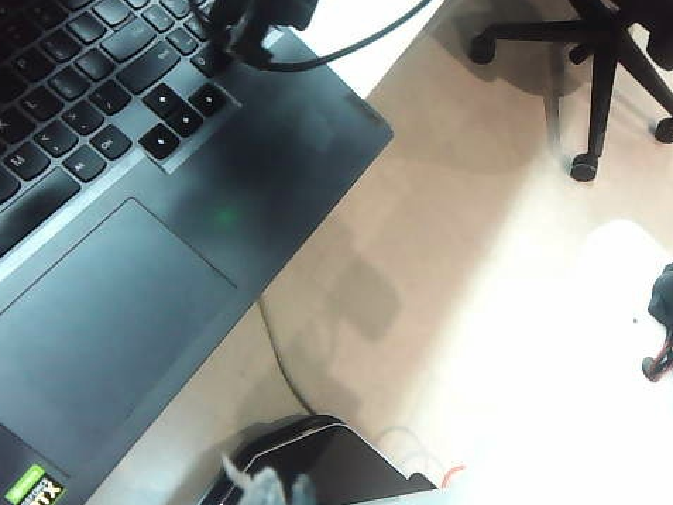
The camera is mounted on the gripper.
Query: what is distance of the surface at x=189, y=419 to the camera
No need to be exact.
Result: 1067 millimetres
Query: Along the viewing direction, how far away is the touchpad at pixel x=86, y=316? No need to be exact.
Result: 317 millimetres
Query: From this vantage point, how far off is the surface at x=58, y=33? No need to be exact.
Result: 354 millimetres
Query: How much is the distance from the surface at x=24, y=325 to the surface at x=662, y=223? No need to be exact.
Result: 1716 millimetres
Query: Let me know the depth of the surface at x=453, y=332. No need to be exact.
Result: 1330 millimetres
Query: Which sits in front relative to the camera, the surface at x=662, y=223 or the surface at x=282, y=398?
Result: the surface at x=282, y=398
